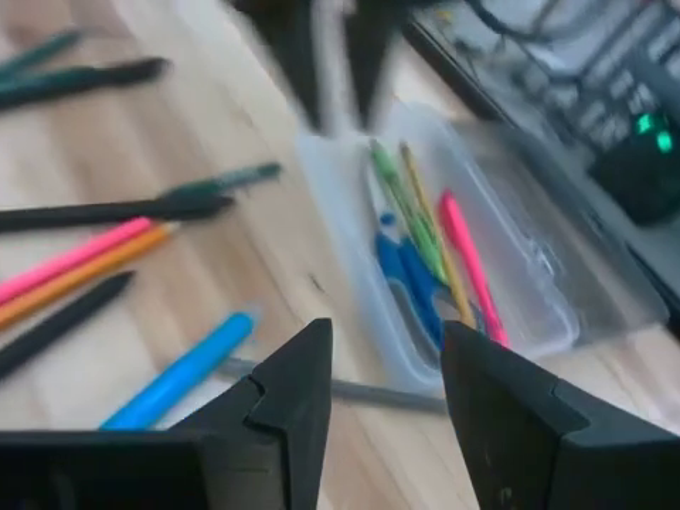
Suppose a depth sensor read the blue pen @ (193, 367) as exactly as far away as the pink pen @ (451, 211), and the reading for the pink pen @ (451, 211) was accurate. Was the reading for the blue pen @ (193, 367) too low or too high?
Too high
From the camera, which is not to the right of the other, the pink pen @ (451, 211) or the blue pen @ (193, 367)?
The blue pen
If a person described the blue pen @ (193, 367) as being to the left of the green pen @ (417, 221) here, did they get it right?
Yes
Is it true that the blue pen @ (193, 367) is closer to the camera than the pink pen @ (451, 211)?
Yes
